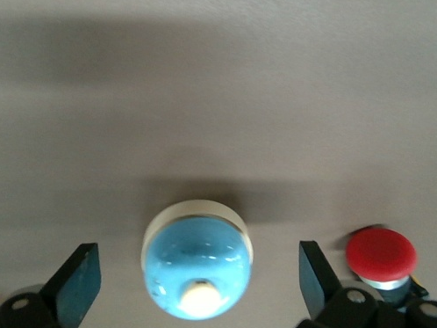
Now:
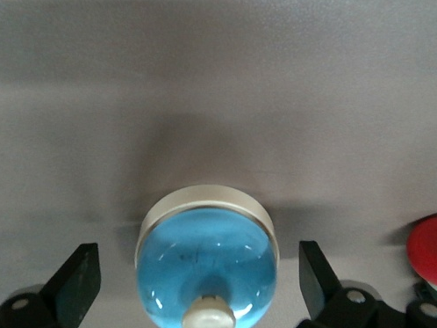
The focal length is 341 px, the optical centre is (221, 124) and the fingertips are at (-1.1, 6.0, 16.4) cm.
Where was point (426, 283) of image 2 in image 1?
[360, 278]
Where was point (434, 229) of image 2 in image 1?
[366, 238]
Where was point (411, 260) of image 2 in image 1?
[349, 261]
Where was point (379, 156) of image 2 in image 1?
[326, 182]
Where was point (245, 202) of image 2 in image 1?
[227, 213]
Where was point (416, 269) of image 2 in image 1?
[351, 267]
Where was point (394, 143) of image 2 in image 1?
[337, 173]
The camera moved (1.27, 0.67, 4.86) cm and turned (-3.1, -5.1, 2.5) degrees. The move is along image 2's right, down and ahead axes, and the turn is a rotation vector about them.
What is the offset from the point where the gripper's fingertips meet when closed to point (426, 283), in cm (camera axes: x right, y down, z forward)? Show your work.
Same point in image 1: (360, 278)
Lens distortion: small
With the camera's turn undone = (360, 278) rotated by (3.1, 5.1, -2.5) degrees = (400, 255)
Disparity in y = 255 - 283 = -28 px
Pixels from centre = 255 - 124 = 131 px
Depth = (focal length * move down - pixels from centre * move ahead) / disparity = (341 * 0.67 - 131 * 4.86) / (-28) = (228.47 - 636.66) / (-28) = -408.19 / (-28) = 14.6 cm
Right of the camera ≈ 8.9 cm
Down from the camera ≈ 6.9 cm
From the fingertips = (right, down, depth) - fingertips = (8.9, 6.9, 14.6) - (-1.1, 6.0, 16.4) = (10.0, 0.9, -1.8) cm
Between the fingers? no
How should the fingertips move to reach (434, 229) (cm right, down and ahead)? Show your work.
Same point in image 1: (366, 238)
Lens distortion: small
With the camera's turn undone = (366, 238) rotated by (3.1, 5.1, -2.5) degrees = (405, 215)
Disparity in x = 405 - 434 = -29 px
Pixels from centre = 405 - 221 = 184 px
Depth = (focal length * move right - pixels from centre * move ahead) / disparity = (341 * 1.27 - 184 * 4.86) / (-29) = (433.07 - 894.24) / (-29) = -461.17 / (-29) = 15.9 cm
Right of the camera ≈ 10.1 cm
Down from the camera ≈ 5.0 cm
From the fingertips = (right, down, depth) - fingertips = (10.1, 5.0, 15.9) - (-1.1, 6.0, 16.4) = (11.2, -1.0, -0.5) cm
Between the fingers? no
